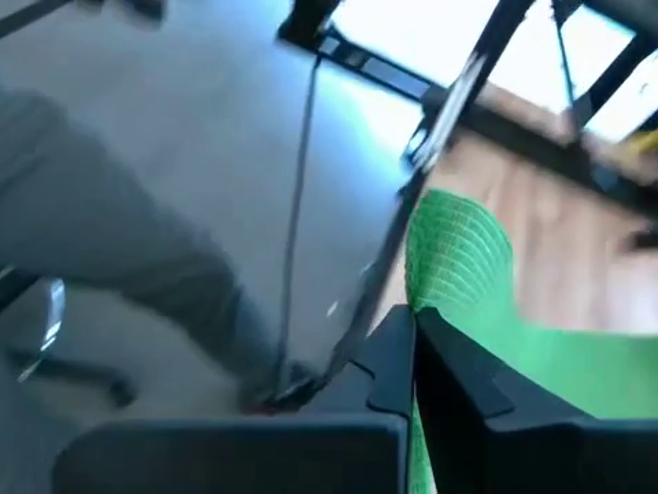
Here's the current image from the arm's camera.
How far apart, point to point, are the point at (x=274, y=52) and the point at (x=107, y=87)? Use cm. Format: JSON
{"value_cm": 66.5}
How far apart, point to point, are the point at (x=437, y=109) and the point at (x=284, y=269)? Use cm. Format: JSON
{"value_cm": 81.8}
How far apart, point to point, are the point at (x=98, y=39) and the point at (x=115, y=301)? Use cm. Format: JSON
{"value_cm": 107.6}
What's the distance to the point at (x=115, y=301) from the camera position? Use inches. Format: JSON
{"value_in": 47.4}
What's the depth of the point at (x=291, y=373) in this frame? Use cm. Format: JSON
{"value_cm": 106.1}
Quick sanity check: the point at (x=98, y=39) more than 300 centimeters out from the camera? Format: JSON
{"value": false}
